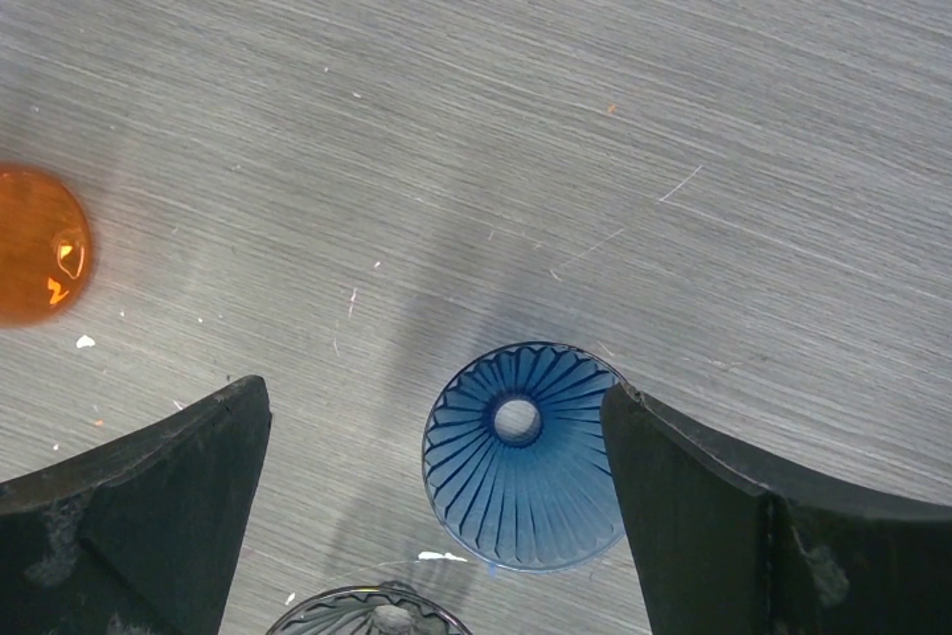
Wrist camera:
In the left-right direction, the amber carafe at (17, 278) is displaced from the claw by 20.3 centimetres left.
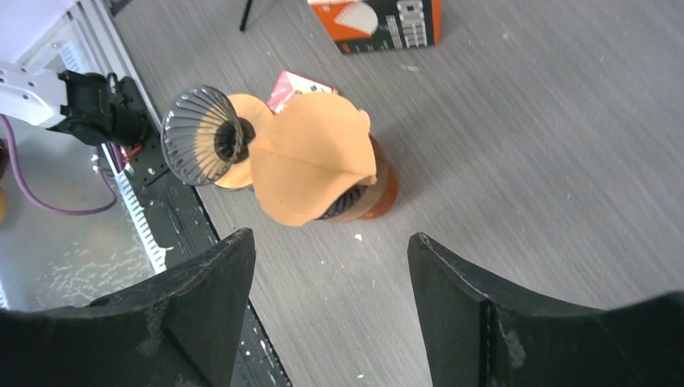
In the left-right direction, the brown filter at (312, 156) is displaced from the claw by 2.0 centimetres left.
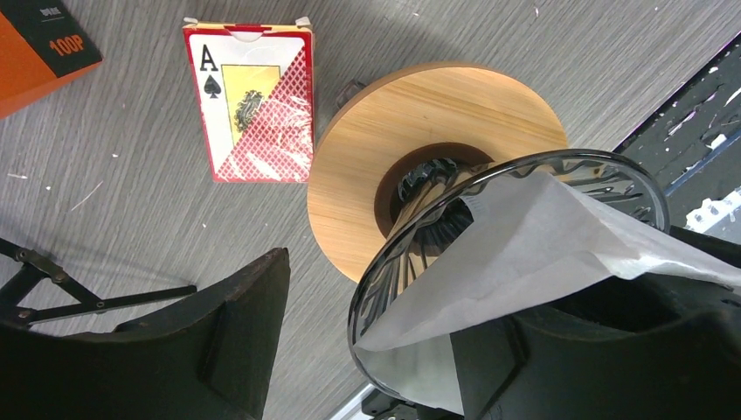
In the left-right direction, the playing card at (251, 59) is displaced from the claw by 6.1 centimetres left.
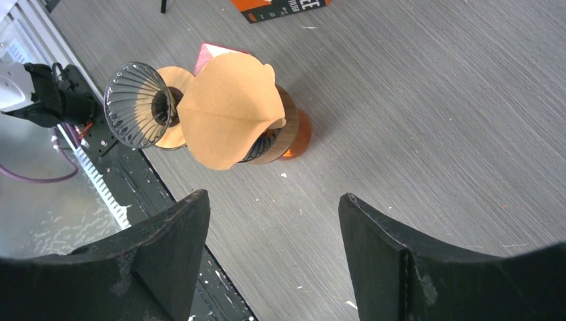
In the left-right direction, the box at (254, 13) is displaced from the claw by 3.5 centimetres left.
